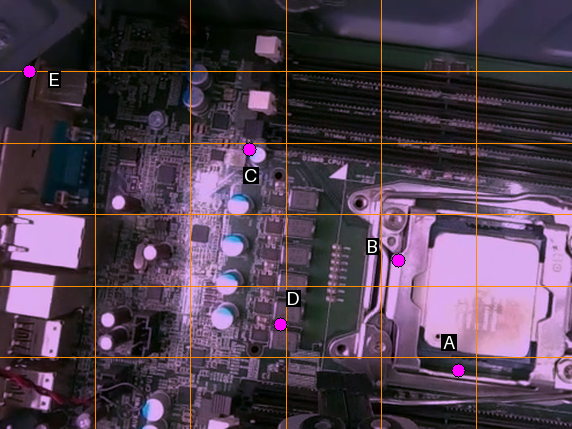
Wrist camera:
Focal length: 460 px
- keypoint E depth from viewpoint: 15.1 centimetres
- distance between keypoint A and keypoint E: 18.2 centimetres
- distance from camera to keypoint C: 17.0 centimetres
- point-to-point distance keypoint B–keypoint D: 4.9 centimetres
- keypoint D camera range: 17.2 centimetres
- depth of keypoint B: 16.6 centimetres
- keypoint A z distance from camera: 16.8 centimetres
